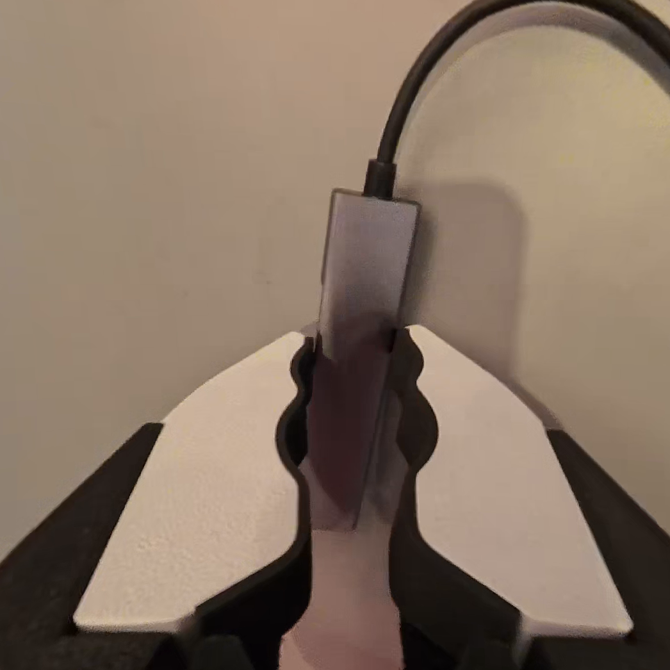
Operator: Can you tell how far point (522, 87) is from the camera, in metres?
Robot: roughly 0.121 metres
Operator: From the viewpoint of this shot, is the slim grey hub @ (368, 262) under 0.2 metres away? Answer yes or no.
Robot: yes
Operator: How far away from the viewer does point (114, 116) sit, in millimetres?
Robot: roughly 161 millimetres
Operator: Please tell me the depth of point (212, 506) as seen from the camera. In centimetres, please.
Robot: roughly 7.7 centimetres
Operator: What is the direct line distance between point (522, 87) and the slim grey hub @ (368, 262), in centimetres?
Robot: roughly 5.3 centimetres
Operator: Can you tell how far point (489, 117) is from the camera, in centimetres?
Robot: roughly 12.5 centimetres
